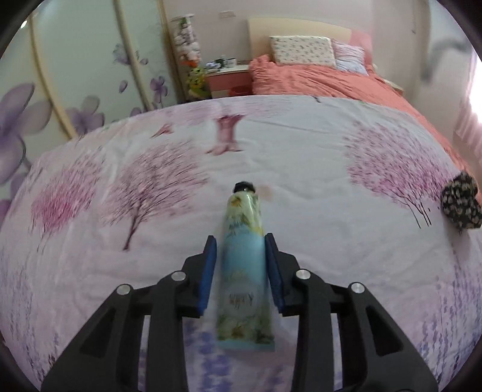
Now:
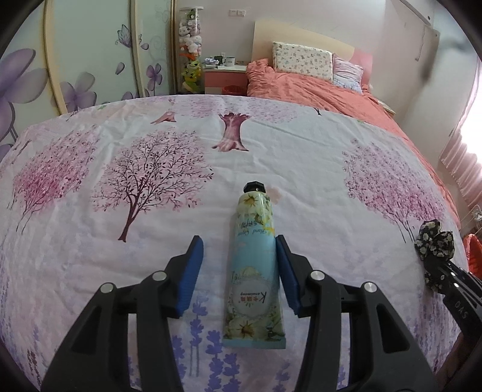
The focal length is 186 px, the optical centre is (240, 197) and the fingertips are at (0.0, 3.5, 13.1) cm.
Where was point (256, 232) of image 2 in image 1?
[243, 233]
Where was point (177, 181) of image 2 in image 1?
[173, 190]
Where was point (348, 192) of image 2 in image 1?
[351, 179]
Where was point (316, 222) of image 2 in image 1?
[314, 216]
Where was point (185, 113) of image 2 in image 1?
[182, 122]
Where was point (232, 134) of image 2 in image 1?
[226, 136]
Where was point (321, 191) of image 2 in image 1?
[320, 182]
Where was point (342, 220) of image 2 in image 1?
[343, 211]
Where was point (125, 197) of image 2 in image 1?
[128, 210]
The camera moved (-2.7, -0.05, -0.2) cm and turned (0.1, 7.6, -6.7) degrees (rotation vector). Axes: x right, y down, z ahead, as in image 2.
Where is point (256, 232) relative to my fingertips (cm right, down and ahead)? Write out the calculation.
Match in image 1: (243, 233)
Lens distortion: small
Corrected for the turn = (243, 233) rotated by (-0.1, -7.6, 6.7) degrees = (214, 232)
Shift in x = 214 - 256 = -42 px
Pixels from centre = 214 - 240 = -26 px
Depth = (focal length * move right - pixels from centre * move ahead) / shift = (186 * (-2.7) - (-26) * (-0.2)) / (-42) = (-502.2 - 5.2) / (-42) = -507.4 / (-42) = 12.1 cm
Right of the camera = (x - centre x) * depth / focal length = (256 - 240) * 12.1 / 186 = 1.0 cm
Down from the camera = (y - centre y) * depth / focal length = (232 - 197) * 12.1 / 186 = 2.3 cm
Offset = (right, down, depth) - fingertips = (1.0, 2.3, 12.1) - (0.0, 3.5, 13.1) = (1.0, -1.2, -1.0) cm
Would closing now pinch that exact spot? maybe
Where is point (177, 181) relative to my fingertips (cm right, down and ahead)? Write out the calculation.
Match in image 1: (173, 190)
Lens distortion: small
Corrected for the turn = (173, 190) rotated by (-0.1, -7.6, 6.7) degrees = (145, 180)
Shift in x = 145 - 177 = -32 px
Pixels from centre = 145 - 240 = -95 px
Depth = (focal length * move right - pixels from centre * move ahead) / shift = (186 * (-2.7) - (-95) * (-0.2)) / (-32) = (-502.2 - 19) / (-32) = -521.2 / (-32) = 16.3 cm
Right of the camera: about -5.7 cm
Down from the camera: about -1.4 cm
Offset = (right, down, depth) - fingertips = (-5.7, -1.4, 16.3) - (0.0, 3.5, 13.1) = (-5.7, -4.9, 3.2) cm
Would closing now pinch that exact spot? no
